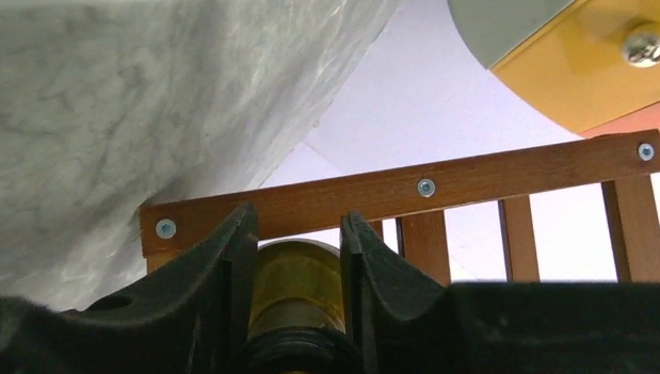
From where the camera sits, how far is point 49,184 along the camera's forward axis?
103mm

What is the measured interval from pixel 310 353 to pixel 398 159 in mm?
558

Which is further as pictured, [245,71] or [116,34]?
[245,71]

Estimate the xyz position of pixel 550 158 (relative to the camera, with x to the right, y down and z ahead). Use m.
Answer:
(0.097, -0.013, 0.206)

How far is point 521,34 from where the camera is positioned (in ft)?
0.94

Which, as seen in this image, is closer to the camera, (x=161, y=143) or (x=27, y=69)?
(x=27, y=69)

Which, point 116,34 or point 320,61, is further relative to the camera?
point 320,61

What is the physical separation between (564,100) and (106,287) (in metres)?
0.30

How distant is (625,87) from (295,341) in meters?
0.27

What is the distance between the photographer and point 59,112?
8.5 centimetres

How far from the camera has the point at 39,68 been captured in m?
0.07

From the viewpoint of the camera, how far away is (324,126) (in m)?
0.66

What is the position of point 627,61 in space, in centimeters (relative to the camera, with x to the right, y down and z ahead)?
(15.6, -6.6, 24.0)

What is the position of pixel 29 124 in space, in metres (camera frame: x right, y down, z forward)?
(-0.054, -0.011, 0.080)

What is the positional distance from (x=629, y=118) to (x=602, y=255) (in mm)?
359

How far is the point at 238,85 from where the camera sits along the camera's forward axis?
177 mm

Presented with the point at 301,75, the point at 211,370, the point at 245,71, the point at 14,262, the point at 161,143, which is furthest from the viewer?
the point at 301,75

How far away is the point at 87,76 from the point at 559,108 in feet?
1.02

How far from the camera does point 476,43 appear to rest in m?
0.32

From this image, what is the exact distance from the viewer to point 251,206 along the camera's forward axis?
6.27 inches

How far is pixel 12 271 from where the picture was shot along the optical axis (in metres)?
0.12

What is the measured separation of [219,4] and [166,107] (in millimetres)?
34

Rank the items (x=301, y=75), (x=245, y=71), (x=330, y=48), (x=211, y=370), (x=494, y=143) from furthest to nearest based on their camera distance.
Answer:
(x=494, y=143) → (x=330, y=48) → (x=301, y=75) → (x=245, y=71) → (x=211, y=370)
